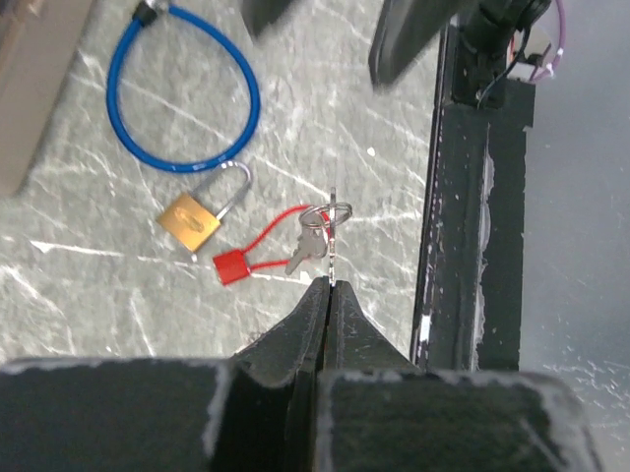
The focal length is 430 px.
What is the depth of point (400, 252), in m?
0.505
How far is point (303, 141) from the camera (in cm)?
52.3
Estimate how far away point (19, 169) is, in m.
0.458
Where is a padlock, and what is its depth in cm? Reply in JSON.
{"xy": [186, 220], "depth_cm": 47.2}
